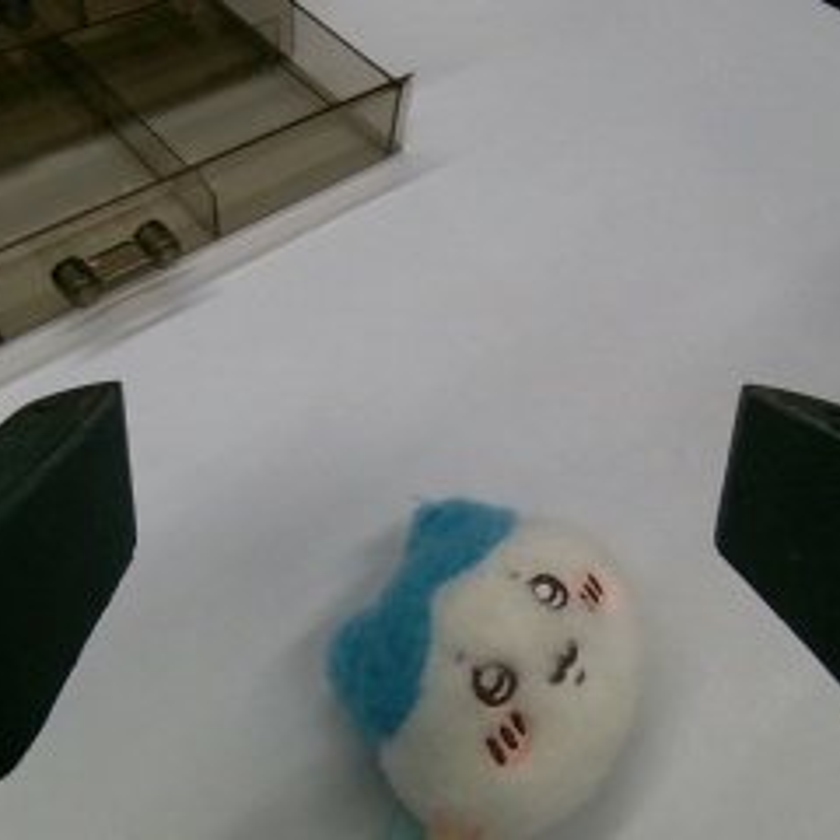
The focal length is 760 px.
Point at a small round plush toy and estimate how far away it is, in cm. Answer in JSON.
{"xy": [484, 666], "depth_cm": 13.6}
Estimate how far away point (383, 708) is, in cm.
13.7
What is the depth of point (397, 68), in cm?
30.4
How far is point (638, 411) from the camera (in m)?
0.215
